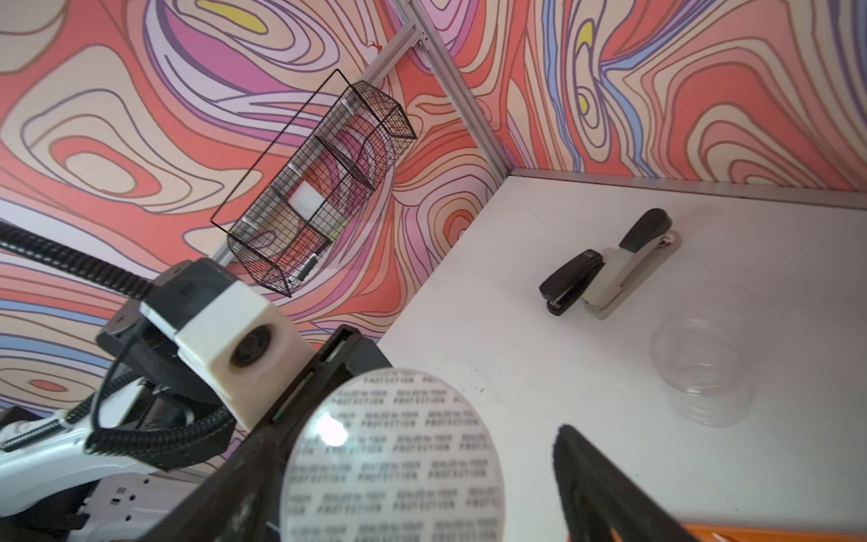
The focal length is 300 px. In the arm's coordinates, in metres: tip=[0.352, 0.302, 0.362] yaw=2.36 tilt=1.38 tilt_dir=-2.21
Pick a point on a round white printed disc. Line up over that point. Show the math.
Round white printed disc: pixel (393, 475)
Where the gripper would land: (420, 443)
Error right in the picture ≈ 0.004 m
Error up in the picture ≈ -0.014 m
Picture right, in the arm's axes = (cos(yaw), sin(yaw)) = (cos(2.36), sin(2.36)) = (-0.710, 0.704)
Picture up, in the arm's axes = (-sin(yaw), cos(yaw)) = (-0.704, -0.710)
Move = error right × picture right + error up × picture up = 0.004 × (-0.710, 0.704) + (-0.014) × (-0.704, -0.710) = (0.007, 0.013) m
New position = tip + move = (0.352, 0.302) + (0.007, 0.013) = (0.359, 0.315) m
Length of the move = √(0.007² + 0.013²) = 0.015 m
Lined up to begin with (within 0.02 m)? 0.015 < 0.02, so yes
